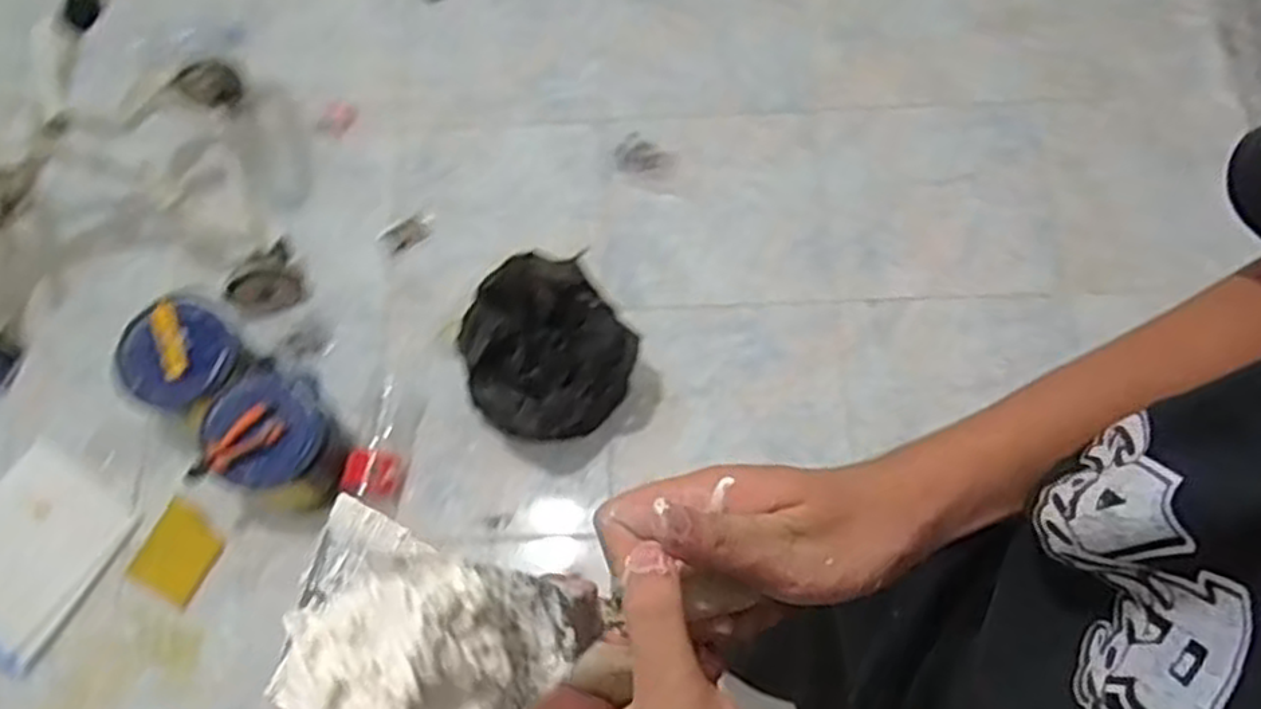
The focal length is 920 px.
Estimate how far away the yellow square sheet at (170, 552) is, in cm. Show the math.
Edges: (200, 509), (149, 589)
True size ≈ 15.0 cm
Size in pixels = √((200 - 149)² + (589 - 509)²) = 95 px
Depth = focal length · true size / size in pixels = 920 · 15.0 / 95 = 145.3 cm
